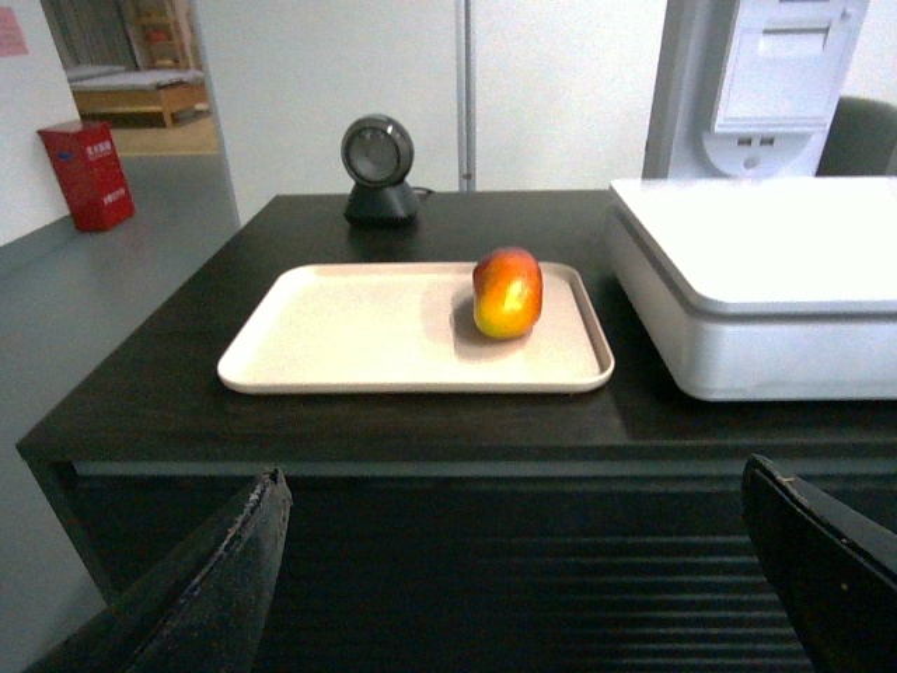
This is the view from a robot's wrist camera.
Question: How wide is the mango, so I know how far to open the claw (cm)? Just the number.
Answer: 5.7

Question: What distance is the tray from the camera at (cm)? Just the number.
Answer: 47.7

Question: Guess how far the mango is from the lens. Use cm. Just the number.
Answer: 45.0

